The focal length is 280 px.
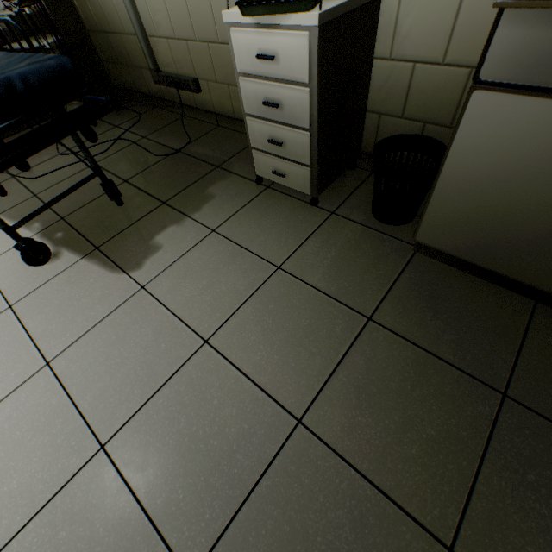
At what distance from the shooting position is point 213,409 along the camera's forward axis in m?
1.02

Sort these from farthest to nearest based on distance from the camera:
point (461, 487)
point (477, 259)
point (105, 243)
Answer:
point (105, 243)
point (477, 259)
point (461, 487)

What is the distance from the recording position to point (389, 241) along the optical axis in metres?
1.43

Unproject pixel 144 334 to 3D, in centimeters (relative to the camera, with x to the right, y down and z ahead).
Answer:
(-60, 26, 125)

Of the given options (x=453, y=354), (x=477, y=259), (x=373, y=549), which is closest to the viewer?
(x=373, y=549)

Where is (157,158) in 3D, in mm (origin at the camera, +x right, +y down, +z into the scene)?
(-971, -964, 2260)

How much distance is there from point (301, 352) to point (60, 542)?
95 cm

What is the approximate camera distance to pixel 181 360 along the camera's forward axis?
45.5 inches

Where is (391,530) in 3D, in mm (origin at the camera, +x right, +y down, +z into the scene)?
(323, 713, 774)

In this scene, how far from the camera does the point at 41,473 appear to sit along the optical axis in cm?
96

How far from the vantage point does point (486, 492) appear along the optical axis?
2.63ft

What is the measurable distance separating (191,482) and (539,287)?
4.69 ft

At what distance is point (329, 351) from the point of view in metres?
1.11

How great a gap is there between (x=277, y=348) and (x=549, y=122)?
1.10 meters

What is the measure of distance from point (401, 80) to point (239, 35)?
817 mm

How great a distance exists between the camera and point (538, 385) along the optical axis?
0.95 meters

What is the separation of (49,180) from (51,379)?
6.01 ft

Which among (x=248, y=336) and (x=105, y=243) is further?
(x=105, y=243)

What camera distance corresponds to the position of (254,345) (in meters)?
1.16

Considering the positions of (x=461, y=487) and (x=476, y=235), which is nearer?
(x=461, y=487)

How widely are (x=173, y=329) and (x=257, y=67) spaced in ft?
4.10

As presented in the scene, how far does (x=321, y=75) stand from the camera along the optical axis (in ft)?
3.72

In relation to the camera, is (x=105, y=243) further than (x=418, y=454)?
Yes
